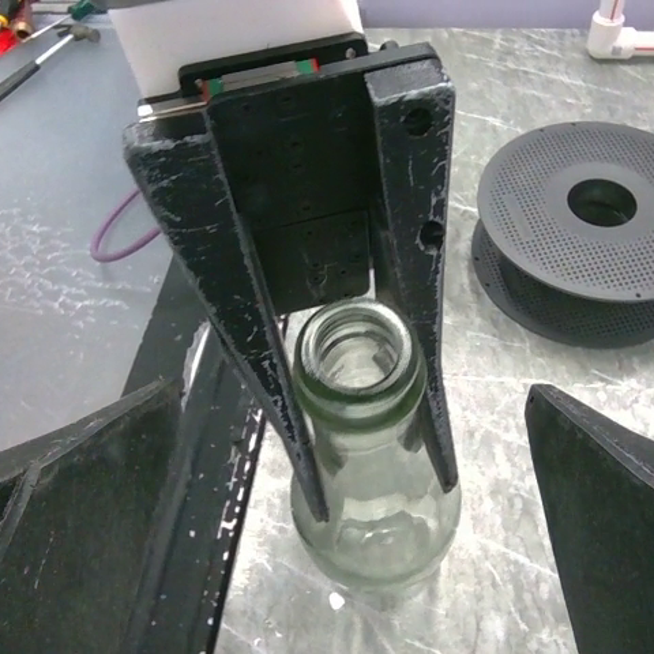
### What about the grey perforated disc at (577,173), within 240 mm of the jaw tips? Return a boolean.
false

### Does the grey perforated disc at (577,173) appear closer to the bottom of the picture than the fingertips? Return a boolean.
false

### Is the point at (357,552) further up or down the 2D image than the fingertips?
down

